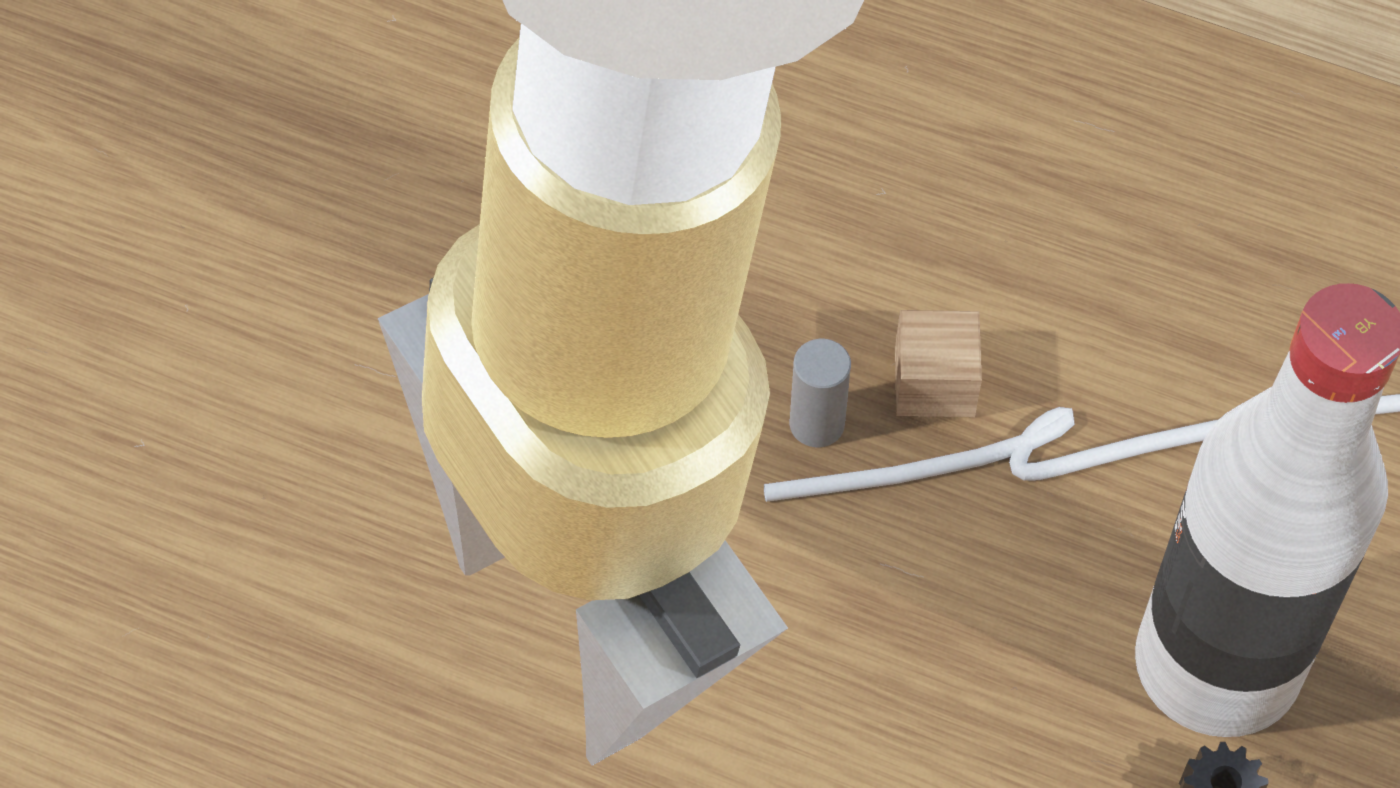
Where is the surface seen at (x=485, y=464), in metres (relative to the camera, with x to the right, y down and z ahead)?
(-0.039, 0.013, 0.524)

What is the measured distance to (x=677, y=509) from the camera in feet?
1.69

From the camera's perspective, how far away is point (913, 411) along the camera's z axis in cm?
105.8

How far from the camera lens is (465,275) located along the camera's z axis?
0.52 meters

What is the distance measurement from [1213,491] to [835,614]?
183 mm

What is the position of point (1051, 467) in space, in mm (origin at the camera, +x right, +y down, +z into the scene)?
(129, 27, 1045)

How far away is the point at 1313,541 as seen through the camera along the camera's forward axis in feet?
2.86

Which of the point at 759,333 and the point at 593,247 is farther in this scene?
the point at 759,333

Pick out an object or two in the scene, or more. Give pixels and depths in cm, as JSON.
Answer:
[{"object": "cylinder", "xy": [819, 392], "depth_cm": 101.8}]

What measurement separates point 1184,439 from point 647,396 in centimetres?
58.8

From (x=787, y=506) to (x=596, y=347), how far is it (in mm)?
569

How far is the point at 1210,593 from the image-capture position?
3.010ft

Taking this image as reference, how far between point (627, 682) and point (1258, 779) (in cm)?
48.2

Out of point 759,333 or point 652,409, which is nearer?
point 652,409

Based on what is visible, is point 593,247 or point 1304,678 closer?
point 593,247

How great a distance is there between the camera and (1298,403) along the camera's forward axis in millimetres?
832

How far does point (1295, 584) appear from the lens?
0.89 metres

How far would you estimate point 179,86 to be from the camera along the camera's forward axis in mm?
1134
